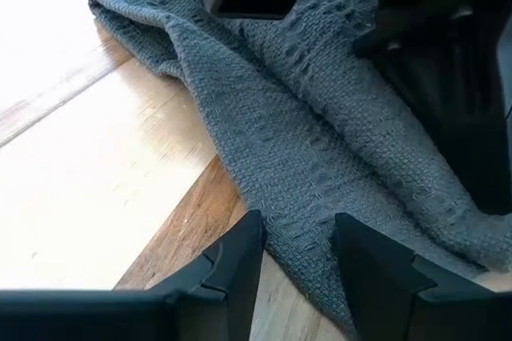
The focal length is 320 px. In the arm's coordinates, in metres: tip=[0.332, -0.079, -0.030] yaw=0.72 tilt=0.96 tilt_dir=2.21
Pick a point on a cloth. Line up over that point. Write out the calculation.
Cloth: pixel (328, 152)
Where the gripper would land: (300, 231)
Gap right in the image ≈ 0.011 m
Gap up in the image ≈ 0.028 m
Image right, in the arm's axes = (cos(yaw), sin(yaw)) = (cos(0.72), sin(0.72)) = (0.752, 0.659)
Image up, in the arm's axes = (-sin(yaw), cos(yaw)) = (-0.659, 0.752)
Move = gap right × image right + gap up × image up = 0.011 × (0.752, 0.659) + 0.028 × (-0.659, 0.752) = (-0.010, 0.028) m
Target = tip + move = (0.332, -0.079) + (-0.010, 0.028) = (0.322, -0.051) m
Length of the move = √((-0.010)² + 0.028²) = 0.030 m
Lined up before the move (within 0.02 m)? 0.030 ≥ 0.02, so no
